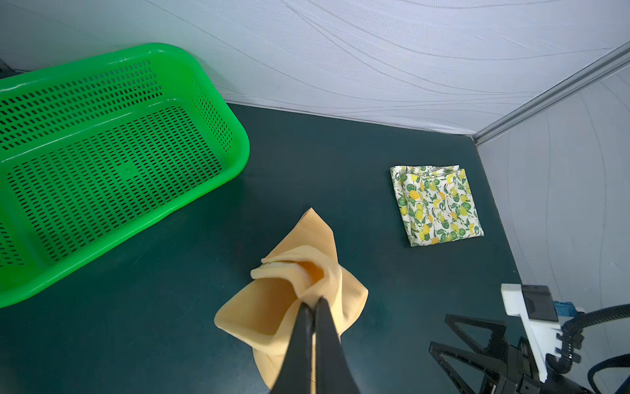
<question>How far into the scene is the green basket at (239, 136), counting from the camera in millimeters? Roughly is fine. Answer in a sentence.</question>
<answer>The green basket at (239, 136) sits about 376 mm away.</answer>
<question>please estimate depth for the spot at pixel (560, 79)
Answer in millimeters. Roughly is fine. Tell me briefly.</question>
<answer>Maybe 513 mm.</answer>
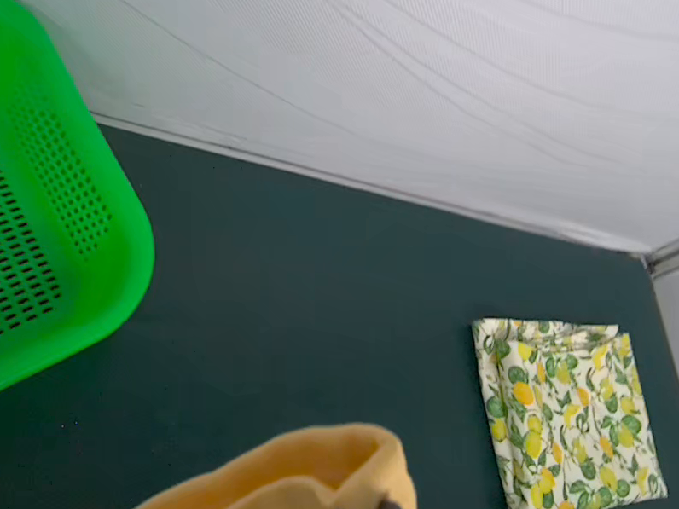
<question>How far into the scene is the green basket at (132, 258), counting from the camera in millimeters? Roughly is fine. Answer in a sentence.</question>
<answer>The green basket at (132, 258) sits about 389 mm away.</answer>
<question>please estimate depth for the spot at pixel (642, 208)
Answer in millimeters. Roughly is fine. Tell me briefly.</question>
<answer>Maybe 693 mm.</answer>
